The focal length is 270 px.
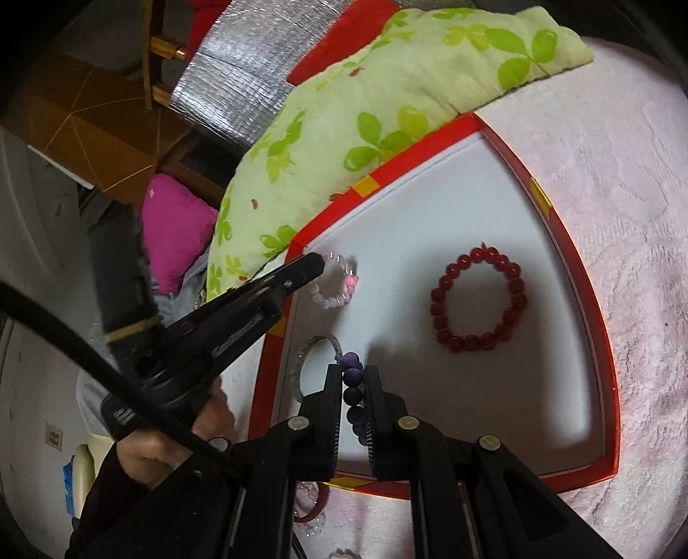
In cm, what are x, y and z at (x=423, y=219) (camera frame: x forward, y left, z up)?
(20.3, -6.1, 6.8)

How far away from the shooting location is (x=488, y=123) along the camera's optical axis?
0.639 ft

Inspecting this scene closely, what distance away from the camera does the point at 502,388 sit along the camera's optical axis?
0.367ft

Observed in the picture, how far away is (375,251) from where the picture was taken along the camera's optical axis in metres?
0.234

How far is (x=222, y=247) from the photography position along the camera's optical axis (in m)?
0.492

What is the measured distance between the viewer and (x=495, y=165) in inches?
6.53

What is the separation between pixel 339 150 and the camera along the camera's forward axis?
28.7 centimetres

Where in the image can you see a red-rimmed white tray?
(602,344)

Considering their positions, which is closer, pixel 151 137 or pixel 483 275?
pixel 483 275

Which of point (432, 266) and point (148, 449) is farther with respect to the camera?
point (432, 266)

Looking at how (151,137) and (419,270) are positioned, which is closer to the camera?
(419,270)

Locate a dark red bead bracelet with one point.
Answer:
[477,296]

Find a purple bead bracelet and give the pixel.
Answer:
[353,387]

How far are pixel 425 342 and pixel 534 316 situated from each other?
0.225 ft

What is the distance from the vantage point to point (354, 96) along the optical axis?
241mm

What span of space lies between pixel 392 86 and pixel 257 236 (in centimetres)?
31.3

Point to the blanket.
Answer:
[636, 214]

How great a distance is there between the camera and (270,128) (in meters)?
0.458

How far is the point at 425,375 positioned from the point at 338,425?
81 millimetres

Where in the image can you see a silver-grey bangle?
(300, 361)

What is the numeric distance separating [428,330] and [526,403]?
0.077 m

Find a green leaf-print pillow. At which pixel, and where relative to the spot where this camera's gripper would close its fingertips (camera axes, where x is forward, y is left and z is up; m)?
(387, 94), offset (0.097, -0.042, 0.270)

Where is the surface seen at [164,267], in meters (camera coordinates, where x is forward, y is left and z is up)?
(0.769, 0.656, 0.126)
